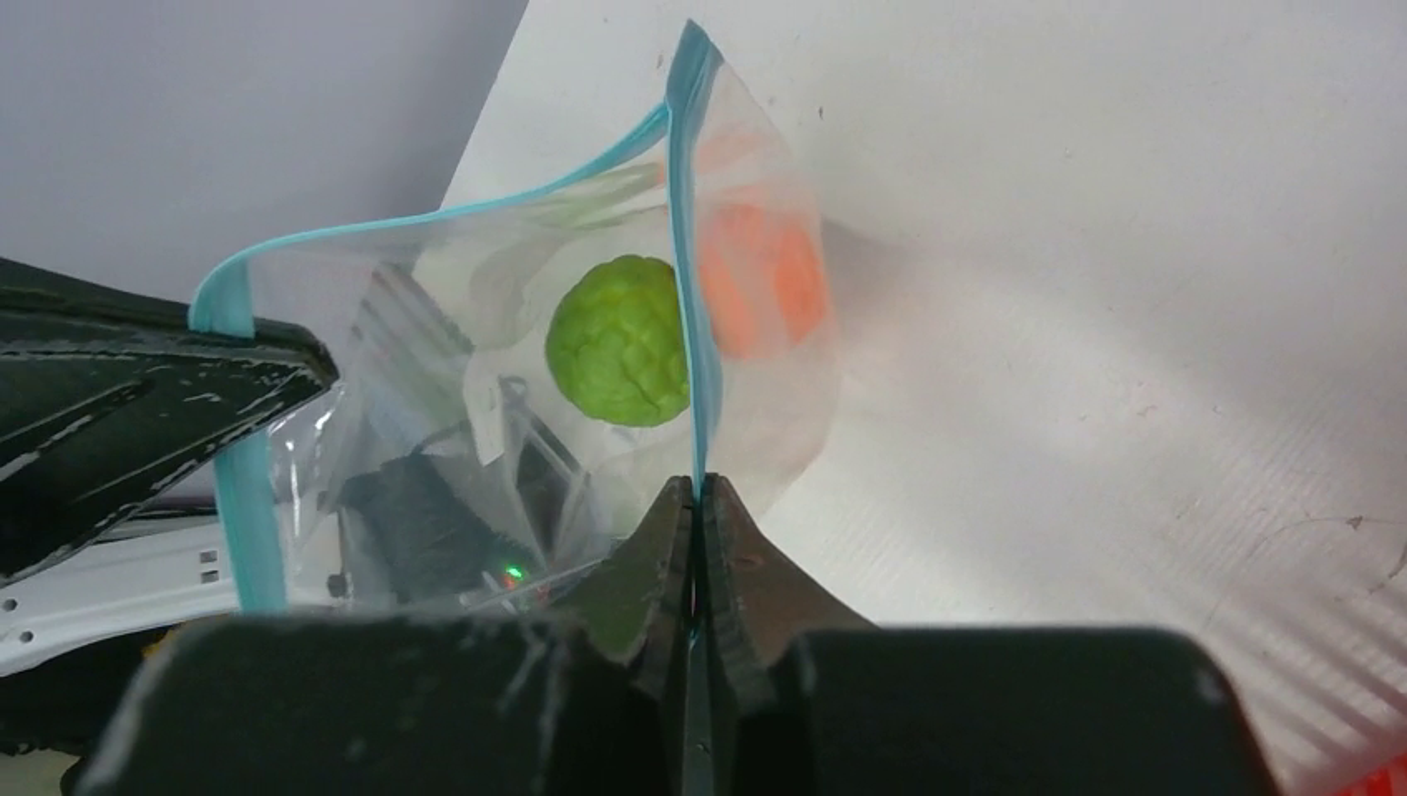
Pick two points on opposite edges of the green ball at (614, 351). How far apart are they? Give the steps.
Actual size ≈ 6.5 cm
Edges: (605, 263), (623, 424)
Apparent size = sqrt((623 - 605)^2 + (424 - 263)^2) = 162 px
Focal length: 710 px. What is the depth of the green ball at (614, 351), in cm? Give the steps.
Distance from the camera = focal length * actual size / apparent size = 710 * 6.5 / 162 = 28.5 cm
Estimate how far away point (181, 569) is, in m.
0.385
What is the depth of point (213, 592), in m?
0.386
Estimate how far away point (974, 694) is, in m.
0.030
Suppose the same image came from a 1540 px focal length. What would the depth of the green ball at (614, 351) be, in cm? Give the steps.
Distance from the camera = focal length * actual size / apparent size = 1540 * 6.5 / 162 = 61.8 cm
